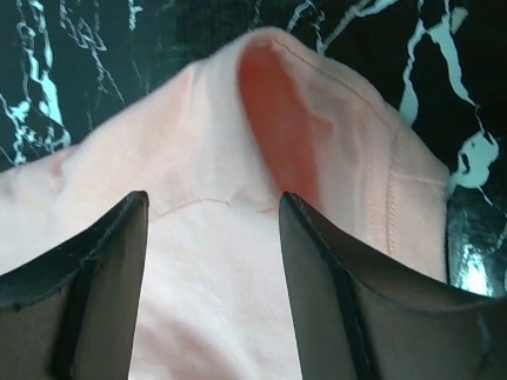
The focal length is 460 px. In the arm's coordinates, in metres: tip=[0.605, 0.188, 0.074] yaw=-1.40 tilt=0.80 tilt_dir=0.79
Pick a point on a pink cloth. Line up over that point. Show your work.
Pink cloth: pixel (264, 119)
Going straight down, the gripper lands at: (267, 168)
Gap right in the image ≈ -0.004 m
Gap up in the image ≈ 0.019 m
Image right, in the arm's axes = (cos(yaw), sin(yaw)) = (cos(-1.40), sin(-1.40)) = (0.170, -0.985)
Image up, in the arm's axes = (-sin(yaw), cos(yaw)) = (0.985, 0.170)
Move = gap right × image right + gap up × image up = -0.004 × (0.170, -0.985) + 0.019 × (0.985, 0.170) = (0.018, 0.007) m
Target = tip + move = (0.605, 0.188) + (0.018, 0.007) = (0.623, 0.195) m
Length of the move = √(0.018² + 0.007²) = 0.019 m
Lined up already (within 0.02 m)? 0.019 < 0.02, so yes
